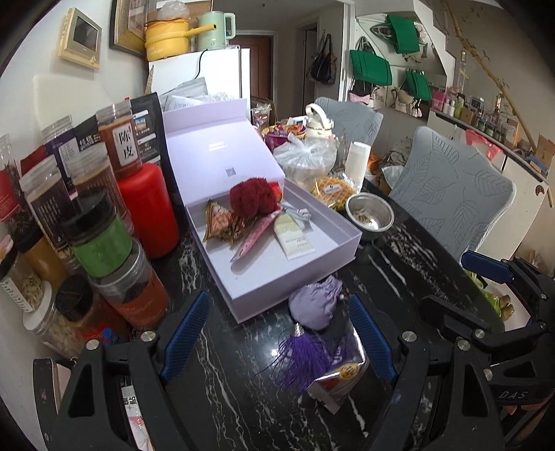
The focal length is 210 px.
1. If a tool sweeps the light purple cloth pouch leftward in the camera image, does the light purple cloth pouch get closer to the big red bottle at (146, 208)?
Yes.
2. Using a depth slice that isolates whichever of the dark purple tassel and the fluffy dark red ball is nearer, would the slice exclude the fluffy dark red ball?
Yes.
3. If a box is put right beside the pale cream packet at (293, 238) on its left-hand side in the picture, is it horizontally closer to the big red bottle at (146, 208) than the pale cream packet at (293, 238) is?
Yes.
